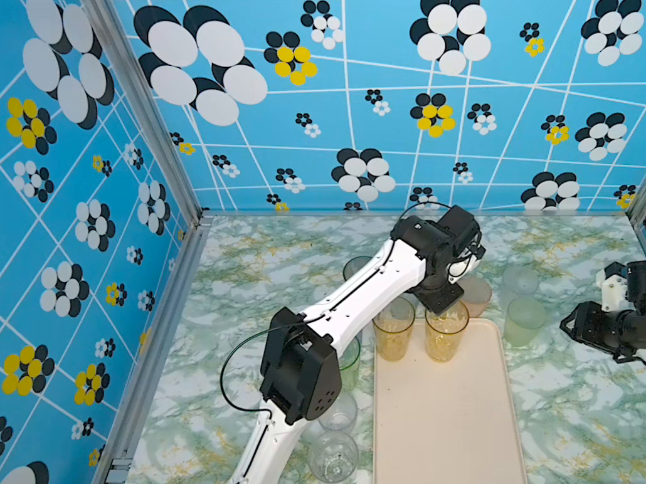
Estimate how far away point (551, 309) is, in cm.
103.2
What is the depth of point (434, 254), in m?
0.640
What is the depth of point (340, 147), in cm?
112.0
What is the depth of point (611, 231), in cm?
119.0
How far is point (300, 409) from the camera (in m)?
0.566
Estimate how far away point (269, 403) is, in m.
0.592
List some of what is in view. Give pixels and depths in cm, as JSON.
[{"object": "beige plastic tray", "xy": [443, 437], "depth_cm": 84.9}, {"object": "large clear glass", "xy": [333, 456], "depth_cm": 83.8}, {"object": "green frosted glass", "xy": [520, 331], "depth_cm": 99.2}, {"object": "white frosted glass", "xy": [518, 281], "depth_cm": 103.1}]
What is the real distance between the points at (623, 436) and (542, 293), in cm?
33.5
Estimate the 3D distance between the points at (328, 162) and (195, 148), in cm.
31.7
